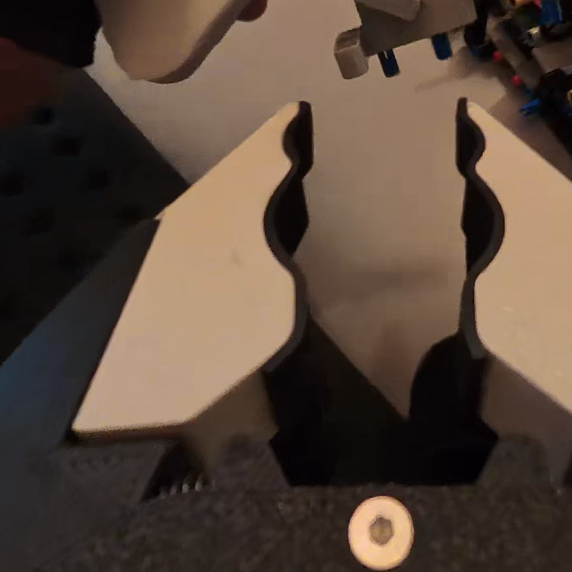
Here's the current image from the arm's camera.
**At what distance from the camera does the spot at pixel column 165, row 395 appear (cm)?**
approx. 7.5 centimetres

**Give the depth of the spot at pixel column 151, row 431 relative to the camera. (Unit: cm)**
approx. 7.2 centimetres

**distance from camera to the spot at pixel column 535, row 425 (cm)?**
approx. 6.7 centimetres

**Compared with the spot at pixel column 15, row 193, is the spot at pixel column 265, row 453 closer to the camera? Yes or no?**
yes

